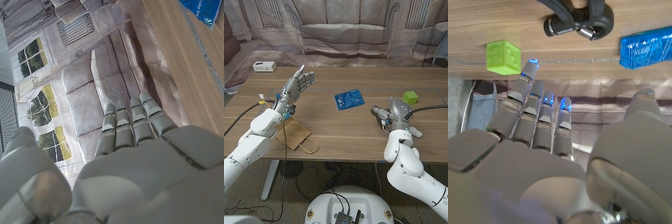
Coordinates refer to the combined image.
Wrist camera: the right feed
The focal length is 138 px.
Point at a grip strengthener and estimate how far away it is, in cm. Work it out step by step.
Position in the image: (577, 23)
Endpoints: (545, 20), (613, 20)
Span in pixels = 613 - 545 = 68 px
Real span ~ 9.8 cm
Depth = focal length * real span / span in pixels = 138 * 9.8 / 68 = 19.9 cm
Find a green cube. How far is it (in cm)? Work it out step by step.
Position in the image: (504, 57)
Endpoints: (486, 57), (520, 57)
Span in pixels = 520 - 486 = 34 px
Real span ~ 7.4 cm
Depth = focal length * real span / span in pixels = 138 * 7.4 / 34 = 30.0 cm
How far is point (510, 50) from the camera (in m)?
0.306
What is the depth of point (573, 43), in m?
0.296
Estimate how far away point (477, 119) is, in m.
0.694
